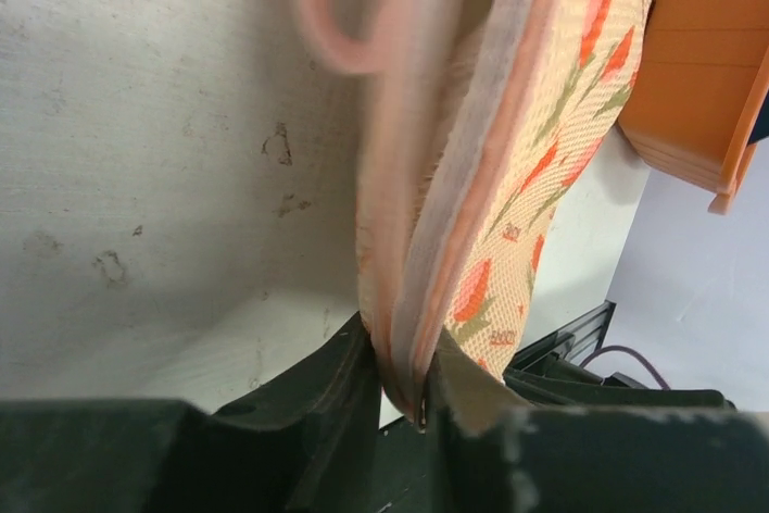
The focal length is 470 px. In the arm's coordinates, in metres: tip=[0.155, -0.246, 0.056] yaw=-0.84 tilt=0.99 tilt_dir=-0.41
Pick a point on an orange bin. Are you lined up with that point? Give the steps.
Orange bin: at (719, 42)
Going straight down, the gripper lands at: (297, 274)
Error right in the picture ≈ 0.355 m
Error up in the picture ≈ 0.060 m
Picture right, in the arm's axes = (cos(yaw), sin(yaw)) = (cos(-0.84), sin(-0.84)) = (0.667, -0.745)
Picture up, in the arm's axes = (-sin(yaw), cos(yaw)) = (0.745, 0.667)
Move = error right × picture right + error up × picture up = 0.355 × (0.667, -0.745) + 0.060 × (0.745, 0.667) = (0.281, -0.224) m
New position = tip + move = (0.155, -0.246) + (0.281, -0.224) = (0.436, -0.470) m
Distance to move = √(0.281² + (-0.224)²) = 0.359 m
Lined up (within 0.02 m)? 0.359 ≥ 0.02, so no
